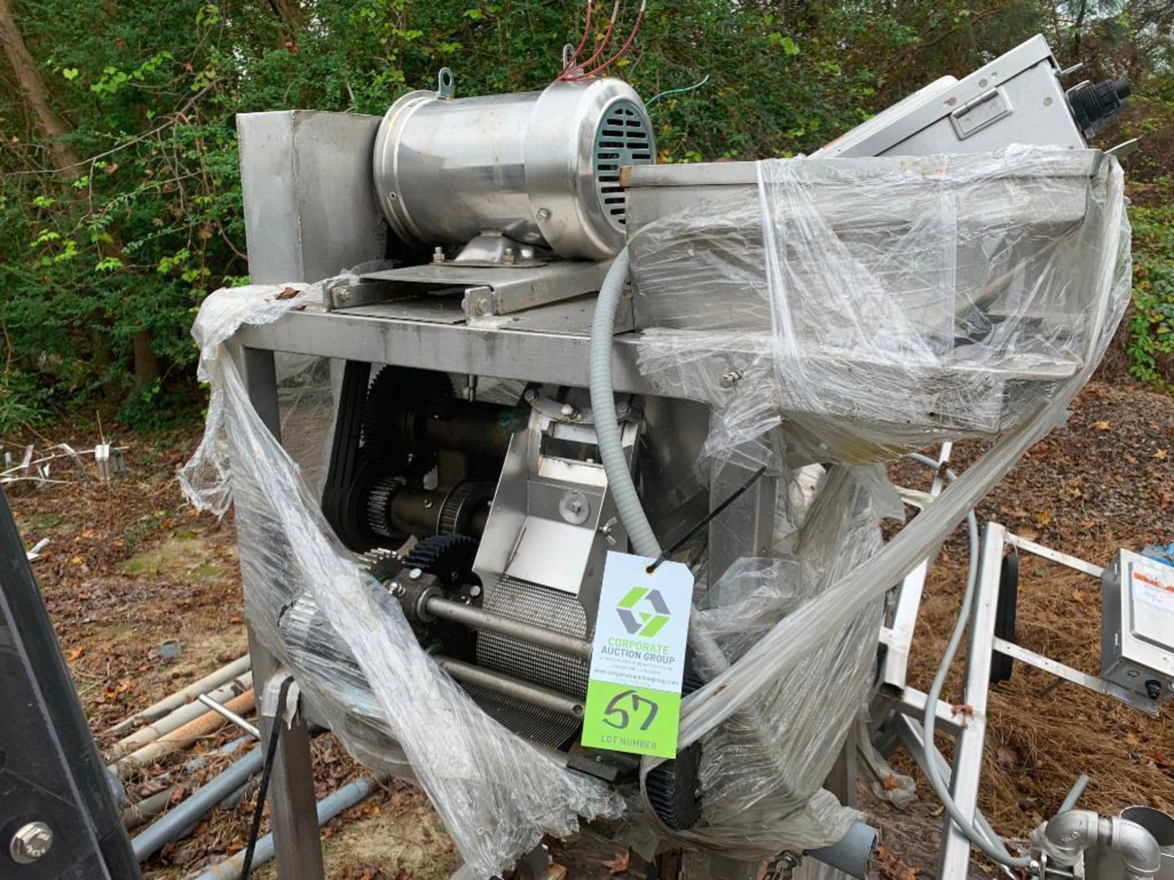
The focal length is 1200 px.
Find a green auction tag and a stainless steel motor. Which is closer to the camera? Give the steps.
Green auction tag: pixel (639, 656), depth: about 111.8 cm
Stainless steel motor: pixel (513, 165), depth: about 141.3 cm
Comparison: 111.8 < 141.3
Closer to the camera: green auction tag
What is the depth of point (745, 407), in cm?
113.2
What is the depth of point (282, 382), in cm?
155.7
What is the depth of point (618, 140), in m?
1.43
